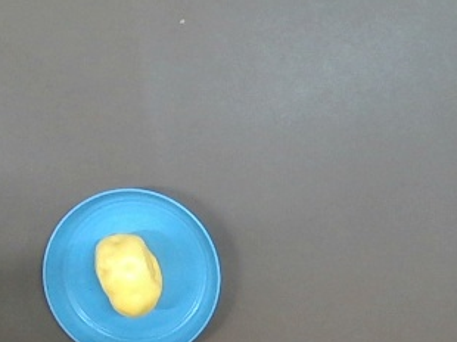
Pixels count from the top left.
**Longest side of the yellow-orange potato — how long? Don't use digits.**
nine centimetres

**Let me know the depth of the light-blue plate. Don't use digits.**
sixty-four centimetres

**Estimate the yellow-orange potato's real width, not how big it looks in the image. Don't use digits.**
six centimetres

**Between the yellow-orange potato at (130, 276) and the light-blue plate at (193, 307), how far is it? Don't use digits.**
nine centimetres

